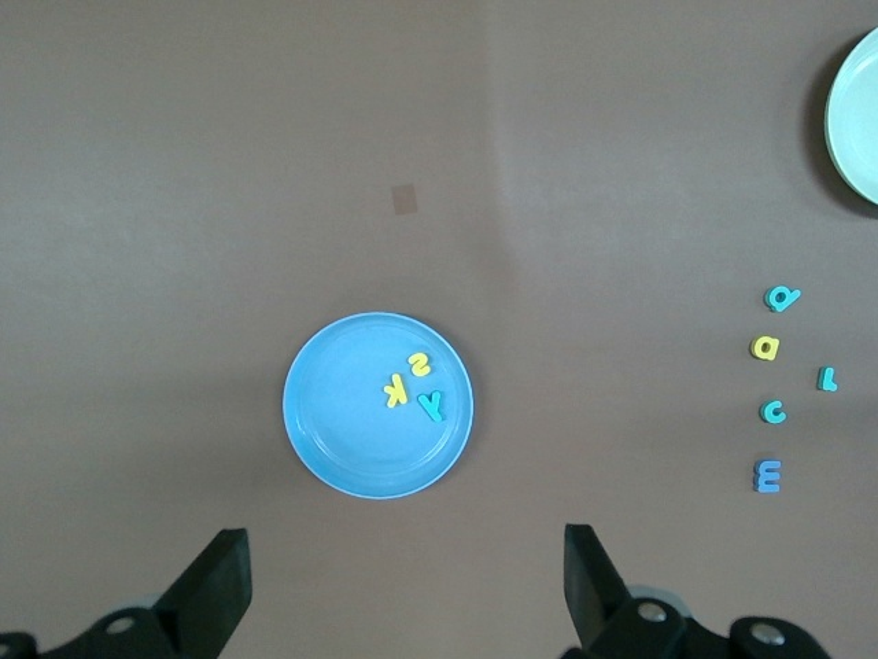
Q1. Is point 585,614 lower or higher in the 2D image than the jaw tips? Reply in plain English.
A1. In the 2D image, point 585,614 appears lower than the jaw tips.

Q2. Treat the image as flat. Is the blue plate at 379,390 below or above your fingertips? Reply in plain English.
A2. In the image, the blue plate at 379,390 is above the fingertips.

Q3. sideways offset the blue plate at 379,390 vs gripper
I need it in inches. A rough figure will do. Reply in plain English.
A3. With respect to the gripper tips, the lateral displacement of the blue plate at 379,390 is 2 in left.

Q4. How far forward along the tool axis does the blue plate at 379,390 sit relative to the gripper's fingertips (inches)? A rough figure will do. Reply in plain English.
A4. Along the tool axis, the blue plate at 379,390 sits beyond the tool tip by 16 in.

